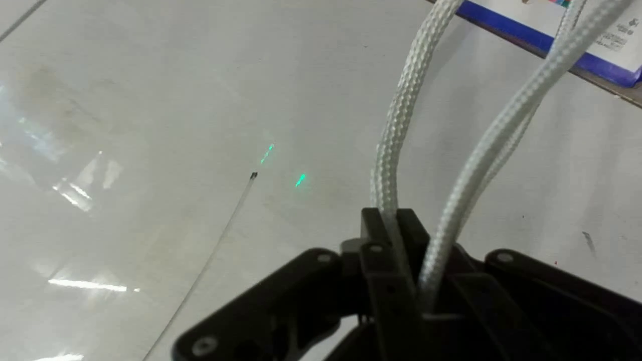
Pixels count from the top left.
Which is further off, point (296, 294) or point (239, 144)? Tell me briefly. That would be point (239, 144).
